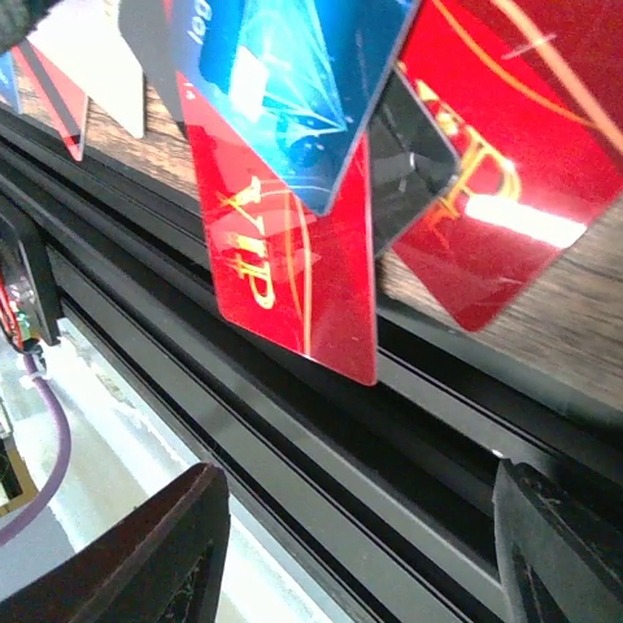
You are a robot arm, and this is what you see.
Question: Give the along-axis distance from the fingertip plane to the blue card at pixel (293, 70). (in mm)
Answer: ~21 mm

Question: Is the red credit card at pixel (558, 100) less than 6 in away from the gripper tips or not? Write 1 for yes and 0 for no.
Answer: 1

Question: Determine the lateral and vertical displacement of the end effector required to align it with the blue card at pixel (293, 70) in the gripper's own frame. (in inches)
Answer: Left 0.5 in / up 2.8 in

